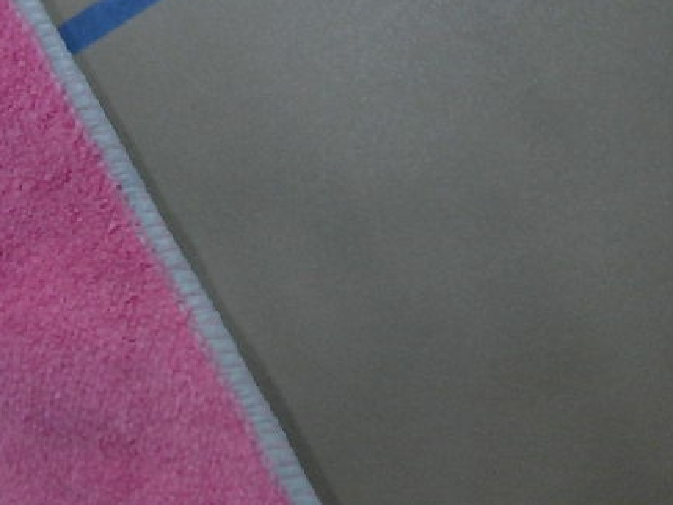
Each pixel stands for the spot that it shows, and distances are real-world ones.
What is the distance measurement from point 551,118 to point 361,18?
0.169 feet

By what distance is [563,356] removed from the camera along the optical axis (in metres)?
0.161

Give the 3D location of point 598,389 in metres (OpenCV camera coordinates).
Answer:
(0.055, 0.029, 0.159)

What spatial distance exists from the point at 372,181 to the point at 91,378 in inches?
3.28

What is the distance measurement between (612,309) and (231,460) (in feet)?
0.297

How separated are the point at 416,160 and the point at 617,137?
4.4cm

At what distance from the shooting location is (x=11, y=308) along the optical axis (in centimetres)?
17.9

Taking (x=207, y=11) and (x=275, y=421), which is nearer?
(x=275, y=421)

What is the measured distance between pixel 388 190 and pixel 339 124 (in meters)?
0.020

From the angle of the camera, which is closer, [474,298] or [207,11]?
[474,298]

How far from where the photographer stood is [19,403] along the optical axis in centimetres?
17.5

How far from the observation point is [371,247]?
171 millimetres

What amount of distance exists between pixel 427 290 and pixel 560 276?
0.029m

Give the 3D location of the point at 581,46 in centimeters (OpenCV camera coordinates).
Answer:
(5.5, -4.7, 17.0)

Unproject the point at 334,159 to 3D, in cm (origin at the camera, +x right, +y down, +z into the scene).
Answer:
(0.0, -2.3, 17.5)

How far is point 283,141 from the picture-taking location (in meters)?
0.178

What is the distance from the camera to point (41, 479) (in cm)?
17.1

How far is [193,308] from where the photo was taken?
0.565ft

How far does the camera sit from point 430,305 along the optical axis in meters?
0.167

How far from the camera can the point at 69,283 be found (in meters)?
0.177
